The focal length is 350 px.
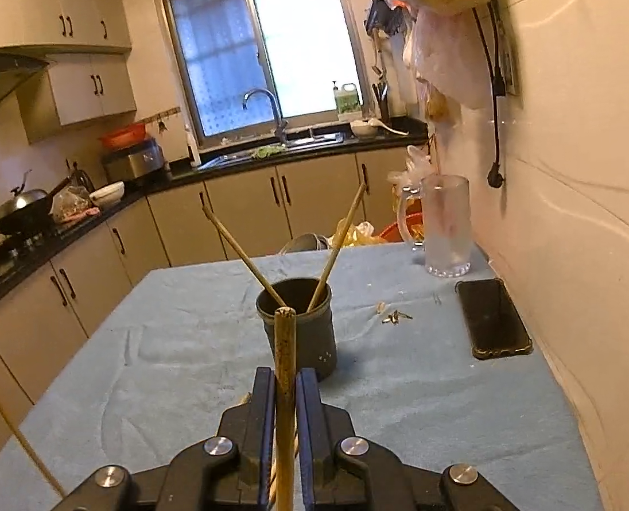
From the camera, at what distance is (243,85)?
205.8 centimetres

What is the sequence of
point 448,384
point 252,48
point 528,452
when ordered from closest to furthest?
1. point 528,452
2. point 448,384
3. point 252,48

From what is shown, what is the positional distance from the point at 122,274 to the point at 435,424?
5.009ft

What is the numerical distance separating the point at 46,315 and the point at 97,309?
0.29 meters

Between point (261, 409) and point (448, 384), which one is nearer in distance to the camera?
point (261, 409)

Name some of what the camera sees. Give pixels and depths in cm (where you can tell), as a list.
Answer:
- black phone (492, 319): 41.6 cm
- glass mug (446, 227)
- wall (581, 71)

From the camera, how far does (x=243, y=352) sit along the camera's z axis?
45.2 cm

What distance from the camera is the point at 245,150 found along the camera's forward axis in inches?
79.55

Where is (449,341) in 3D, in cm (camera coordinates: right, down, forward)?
(16.9, 10.4, 40.9)

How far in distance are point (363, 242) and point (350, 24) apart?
1.52 meters

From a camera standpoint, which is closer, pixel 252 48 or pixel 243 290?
pixel 243 290

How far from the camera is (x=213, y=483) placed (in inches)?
2.39

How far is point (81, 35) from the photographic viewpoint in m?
1.33

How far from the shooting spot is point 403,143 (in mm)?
1469

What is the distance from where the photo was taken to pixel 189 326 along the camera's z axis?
0.53m

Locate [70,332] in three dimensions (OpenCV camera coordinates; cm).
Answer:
(-91.9, 27.6, 108.4)

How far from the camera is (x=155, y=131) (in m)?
2.06

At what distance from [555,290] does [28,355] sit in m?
1.44
